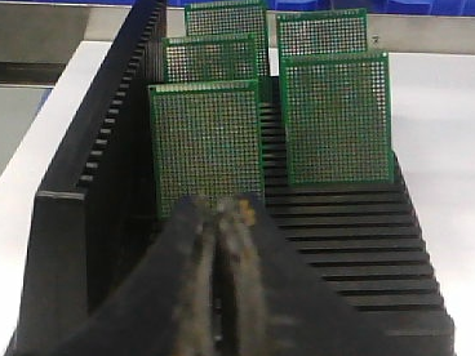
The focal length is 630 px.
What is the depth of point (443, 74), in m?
0.544
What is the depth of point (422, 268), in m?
0.298
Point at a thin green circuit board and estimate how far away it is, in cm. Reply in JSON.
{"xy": [205, 128], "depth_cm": 33.1}
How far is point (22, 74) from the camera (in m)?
0.612
